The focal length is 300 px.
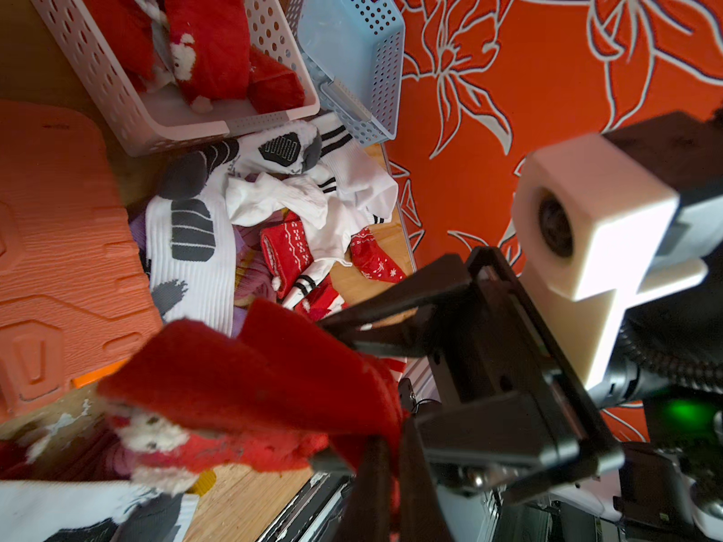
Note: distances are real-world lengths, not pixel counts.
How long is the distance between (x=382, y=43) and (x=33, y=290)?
2.209 ft

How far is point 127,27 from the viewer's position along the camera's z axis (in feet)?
0.915

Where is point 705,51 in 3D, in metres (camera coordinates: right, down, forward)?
(0.492, -0.295, 0.376)

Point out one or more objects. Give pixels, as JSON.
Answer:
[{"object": "red sock", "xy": [254, 389]}]

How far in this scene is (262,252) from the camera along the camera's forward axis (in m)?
0.381

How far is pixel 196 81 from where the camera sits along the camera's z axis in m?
0.335

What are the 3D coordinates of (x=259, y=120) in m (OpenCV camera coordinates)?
(-0.104, -0.148, 0.327)

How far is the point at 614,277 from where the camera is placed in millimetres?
84

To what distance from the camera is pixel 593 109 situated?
471 mm

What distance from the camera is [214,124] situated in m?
0.290

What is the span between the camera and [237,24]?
332 millimetres

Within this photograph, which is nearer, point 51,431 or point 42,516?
point 42,516

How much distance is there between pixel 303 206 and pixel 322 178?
0.083 m

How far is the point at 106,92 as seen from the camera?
27.5 cm

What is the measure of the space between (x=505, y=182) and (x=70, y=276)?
63.5 cm

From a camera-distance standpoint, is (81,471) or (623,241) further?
(81,471)

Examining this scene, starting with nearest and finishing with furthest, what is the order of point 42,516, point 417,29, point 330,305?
point 42,516, point 330,305, point 417,29

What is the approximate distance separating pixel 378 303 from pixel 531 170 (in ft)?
0.257
